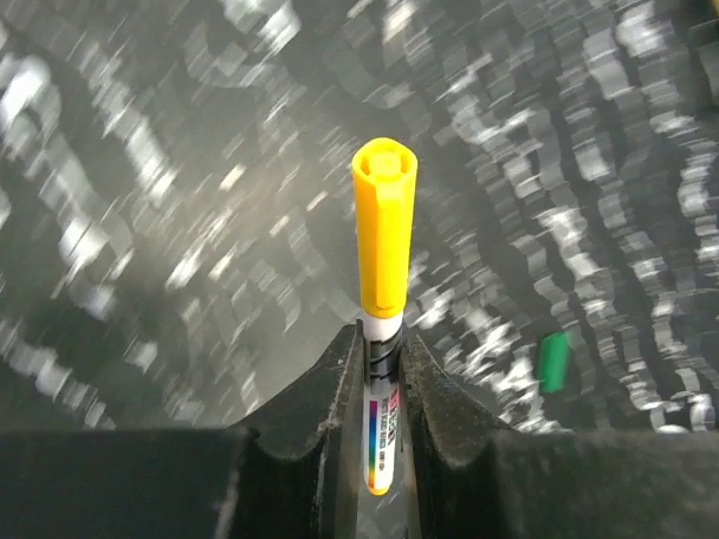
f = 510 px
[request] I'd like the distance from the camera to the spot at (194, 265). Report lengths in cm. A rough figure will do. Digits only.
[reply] 27
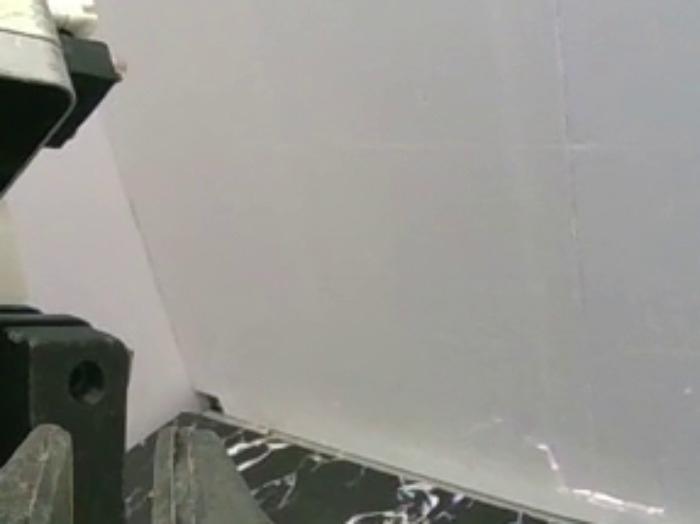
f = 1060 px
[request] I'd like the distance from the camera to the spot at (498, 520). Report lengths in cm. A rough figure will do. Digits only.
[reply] 69
